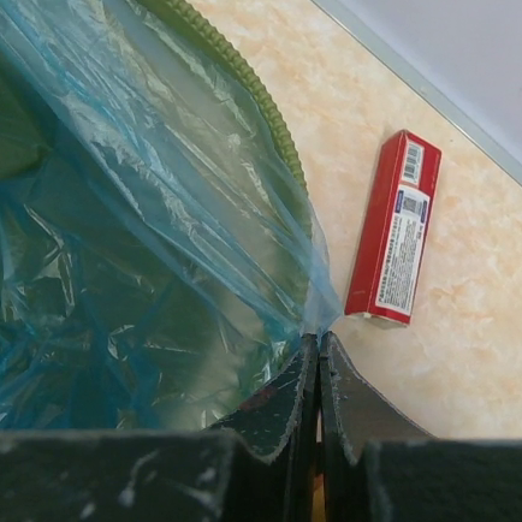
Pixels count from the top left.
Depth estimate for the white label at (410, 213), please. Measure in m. 0.440 meters
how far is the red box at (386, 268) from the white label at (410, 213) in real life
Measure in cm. 6.1 centimeters
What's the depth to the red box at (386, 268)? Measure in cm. 42.0 centimeters
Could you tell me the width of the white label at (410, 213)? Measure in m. 0.034 meters
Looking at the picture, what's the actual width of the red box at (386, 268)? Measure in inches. 2.4 inches
